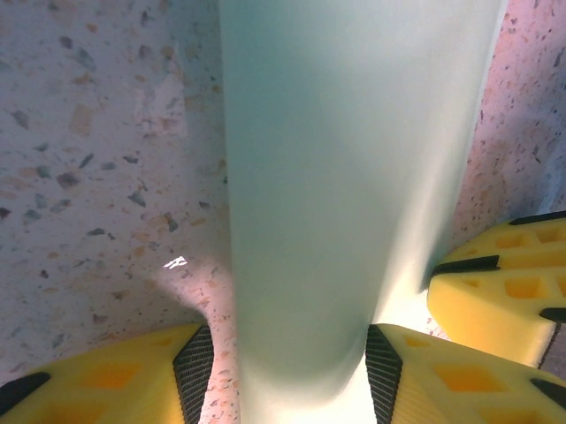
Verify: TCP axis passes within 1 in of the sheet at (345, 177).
no

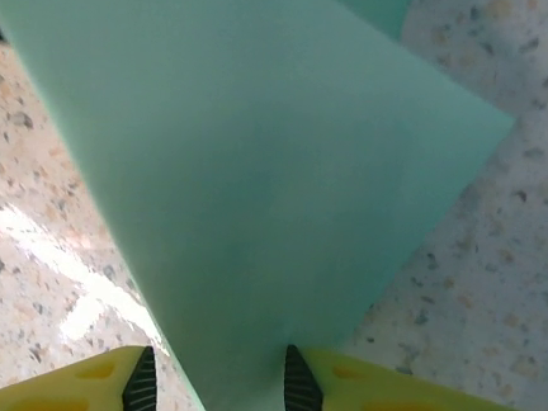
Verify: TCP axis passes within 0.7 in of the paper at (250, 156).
no

